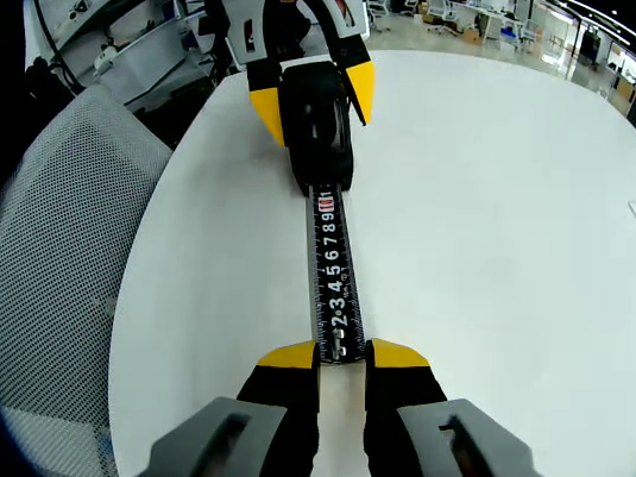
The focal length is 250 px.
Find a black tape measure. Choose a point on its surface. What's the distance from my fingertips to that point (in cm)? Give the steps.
Where the fingertips would meet: pixel (352, 332), depth ~ 12.5 cm
Black tape measure: pixel (339, 336), depth ~ 11.1 cm
Ahead = object depth - fingertip depth = 11.1 - 12.5 = -1.4 cm
Right of the fingertips ~ -0.7 cm
Down from the fingertips ~ -0.5 cm
Distance = sqrt(ahead**2 + right**2 + down**2) = sqrt((-1.4)**2 + (-0.7)**2 + (-0.5)**2) = 1.6 cm
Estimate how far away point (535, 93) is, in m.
0.300
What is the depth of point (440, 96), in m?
0.270
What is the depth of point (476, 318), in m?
0.123
